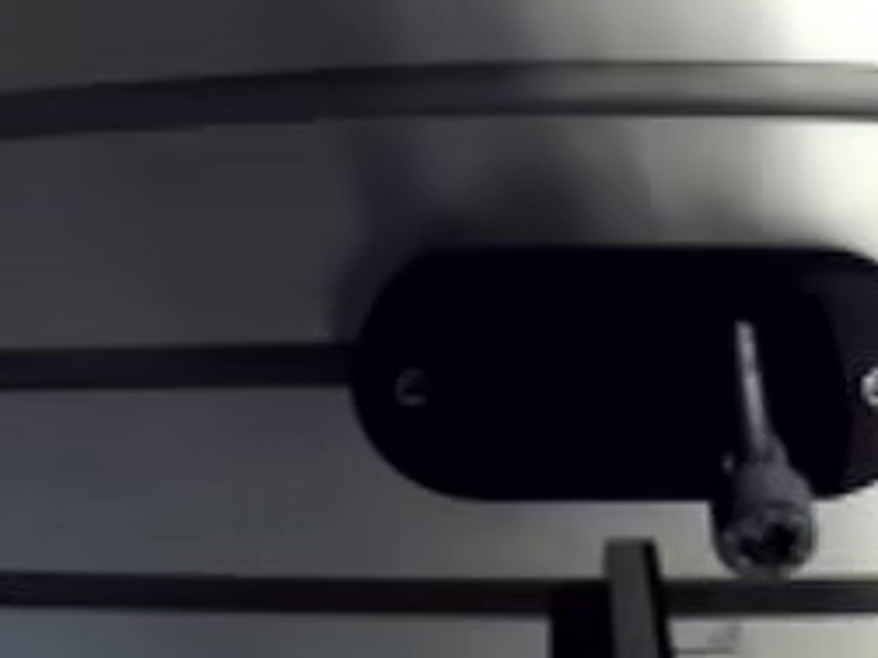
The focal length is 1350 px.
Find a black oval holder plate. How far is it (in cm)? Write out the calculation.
Location: (540, 358)
Edge pixels: (647, 250), (647, 498)
Span in pixels = 498 - 250 = 248 px
Real span ~ 4.3 cm
Distance from the camera = focal length * real span / span in pixels = 1350 * 4.3 / 248 = 23.4 cm
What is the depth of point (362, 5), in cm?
21.2
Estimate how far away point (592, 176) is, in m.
0.23
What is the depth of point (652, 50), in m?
0.21
